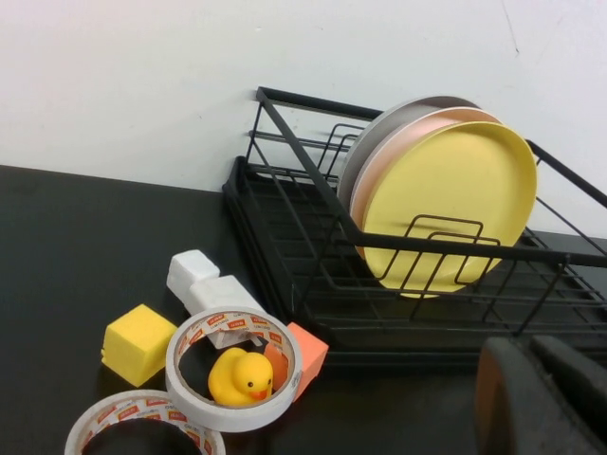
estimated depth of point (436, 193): 592mm
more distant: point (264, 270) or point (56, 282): point (264, 270)
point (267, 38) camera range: 627mm
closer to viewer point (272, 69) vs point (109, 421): point (109, 421)
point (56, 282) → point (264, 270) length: 182mm
